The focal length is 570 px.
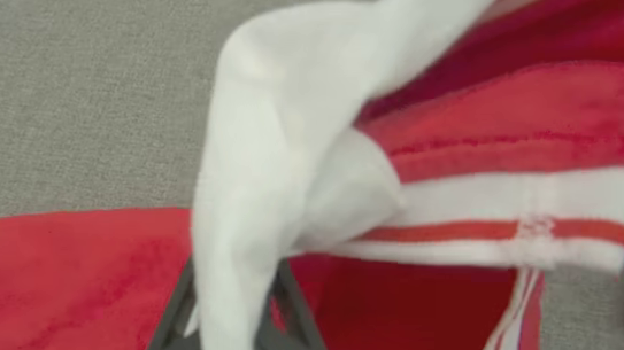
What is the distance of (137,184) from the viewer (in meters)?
0.27

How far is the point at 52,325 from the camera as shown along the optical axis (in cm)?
21.9

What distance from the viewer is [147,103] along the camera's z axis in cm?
29.4

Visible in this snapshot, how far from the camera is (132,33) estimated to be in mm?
324

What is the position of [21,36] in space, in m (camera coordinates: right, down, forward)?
(-0.178, -0.087, 0.328)

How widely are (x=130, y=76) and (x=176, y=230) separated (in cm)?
11.5

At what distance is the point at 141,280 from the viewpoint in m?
0.23

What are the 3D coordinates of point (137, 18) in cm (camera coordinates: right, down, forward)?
(-10.5, -9.4, 33.3)

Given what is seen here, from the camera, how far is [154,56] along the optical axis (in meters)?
0.31

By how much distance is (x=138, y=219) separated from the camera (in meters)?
0.24

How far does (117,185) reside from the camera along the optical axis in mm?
268

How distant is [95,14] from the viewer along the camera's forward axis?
337mm

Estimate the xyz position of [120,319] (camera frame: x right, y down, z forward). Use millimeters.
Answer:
(-80, 60, 222)
